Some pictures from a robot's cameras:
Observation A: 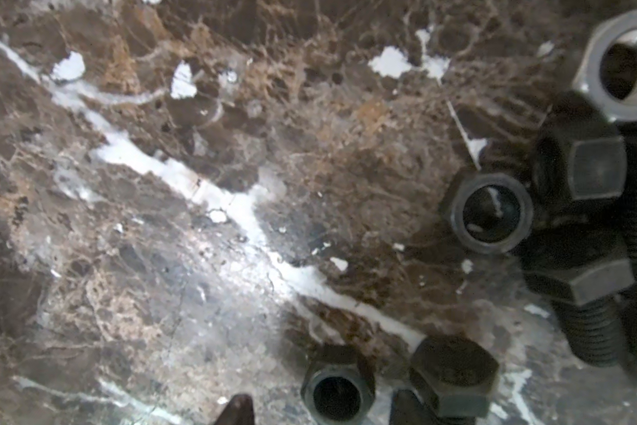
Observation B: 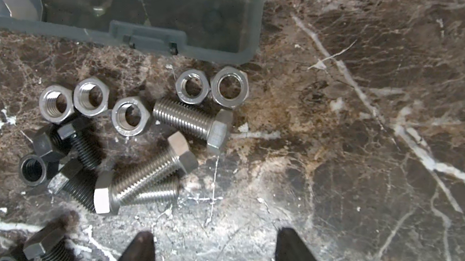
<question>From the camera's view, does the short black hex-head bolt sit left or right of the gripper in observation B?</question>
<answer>Left</answer>
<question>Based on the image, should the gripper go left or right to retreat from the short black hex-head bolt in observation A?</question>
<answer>Left</answer>
